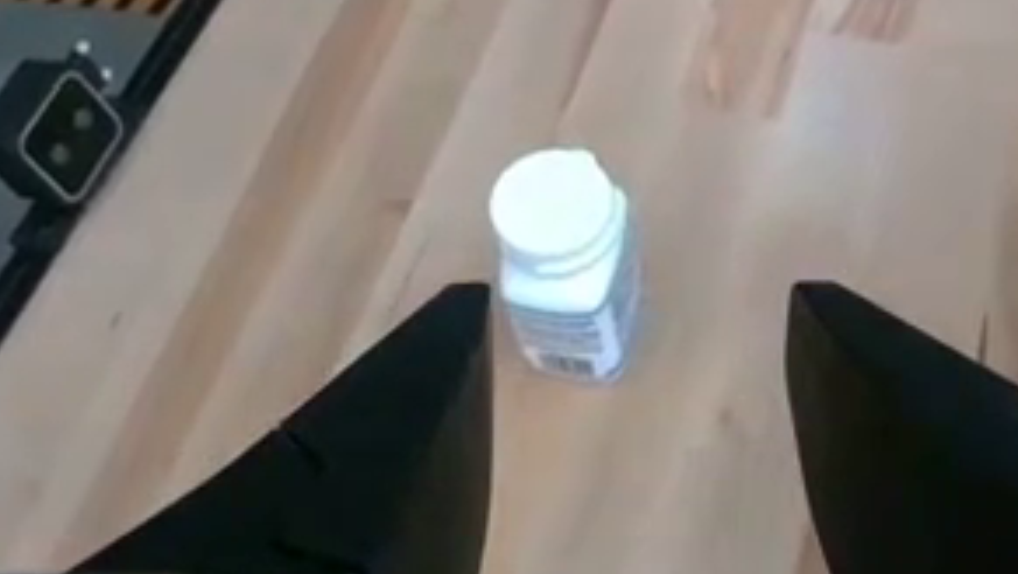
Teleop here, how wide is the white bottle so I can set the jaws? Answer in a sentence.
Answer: The true width of the white bottle is 4.3 cm.
